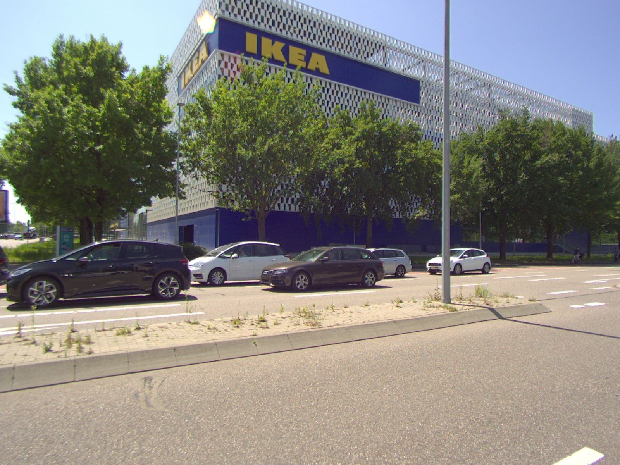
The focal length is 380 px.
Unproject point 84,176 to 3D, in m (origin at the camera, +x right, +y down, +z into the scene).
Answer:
(-13.67, -3.27, 22.41)

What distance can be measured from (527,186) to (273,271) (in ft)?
121

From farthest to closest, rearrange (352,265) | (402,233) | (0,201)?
(402,233), (0,201), (352,265)

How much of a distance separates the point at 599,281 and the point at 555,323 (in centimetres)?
967

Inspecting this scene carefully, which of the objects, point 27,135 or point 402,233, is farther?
point 402,233

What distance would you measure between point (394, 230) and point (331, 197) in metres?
21.5

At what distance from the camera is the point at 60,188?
986 inches

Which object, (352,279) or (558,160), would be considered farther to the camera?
(558,160)

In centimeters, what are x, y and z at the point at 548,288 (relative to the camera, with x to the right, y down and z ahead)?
(729, 166, 1213)

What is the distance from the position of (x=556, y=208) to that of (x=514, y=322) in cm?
4225

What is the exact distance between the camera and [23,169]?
22.6m

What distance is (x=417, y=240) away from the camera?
57.4 m

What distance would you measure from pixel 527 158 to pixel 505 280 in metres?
37.1

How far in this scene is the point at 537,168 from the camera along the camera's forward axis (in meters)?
39.4

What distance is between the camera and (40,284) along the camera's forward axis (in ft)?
26.8

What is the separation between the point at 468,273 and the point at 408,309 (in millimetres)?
14428

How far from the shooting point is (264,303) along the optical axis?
8.58m

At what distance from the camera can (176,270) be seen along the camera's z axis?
1011cm

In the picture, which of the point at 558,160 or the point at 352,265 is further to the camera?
the point at 558,160

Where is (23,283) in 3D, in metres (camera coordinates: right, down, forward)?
(-6.31, 1.08, 8.03)

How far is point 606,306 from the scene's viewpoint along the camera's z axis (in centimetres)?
897

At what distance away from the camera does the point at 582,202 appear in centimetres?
4621

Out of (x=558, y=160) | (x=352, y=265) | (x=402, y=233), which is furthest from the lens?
(x=402, y=233)
